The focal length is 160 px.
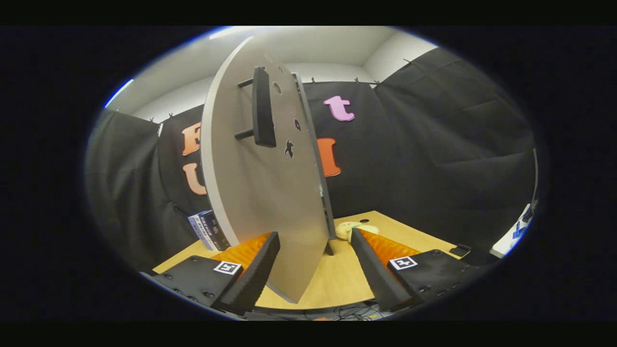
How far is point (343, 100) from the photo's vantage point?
1042mm

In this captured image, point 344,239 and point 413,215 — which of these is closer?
point 344,239

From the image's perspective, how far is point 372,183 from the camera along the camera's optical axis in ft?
3.562

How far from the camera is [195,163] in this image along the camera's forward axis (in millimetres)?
992

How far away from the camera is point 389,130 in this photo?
1.060 m

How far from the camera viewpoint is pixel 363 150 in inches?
42.09

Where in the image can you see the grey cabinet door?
(263, 192)

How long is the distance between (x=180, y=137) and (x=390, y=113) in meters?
1.818

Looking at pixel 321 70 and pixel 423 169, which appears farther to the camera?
pixel 321 70

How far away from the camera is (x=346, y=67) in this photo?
1676mm

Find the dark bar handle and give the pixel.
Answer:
(263, 107)

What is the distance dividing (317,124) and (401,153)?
0.682m

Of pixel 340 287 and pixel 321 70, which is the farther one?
pixel 321 70

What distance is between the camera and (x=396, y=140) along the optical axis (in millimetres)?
1066

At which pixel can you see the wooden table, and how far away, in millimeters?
(337, 279), 392 millimeters

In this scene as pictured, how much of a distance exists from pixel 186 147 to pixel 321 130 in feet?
3.693

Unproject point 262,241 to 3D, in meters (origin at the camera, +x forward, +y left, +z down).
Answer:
(0.134, 0.046, 0.067)

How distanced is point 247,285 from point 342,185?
1049mm

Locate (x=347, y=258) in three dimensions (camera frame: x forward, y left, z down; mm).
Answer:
(506, -132, 334)

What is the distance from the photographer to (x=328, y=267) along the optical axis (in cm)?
46.8
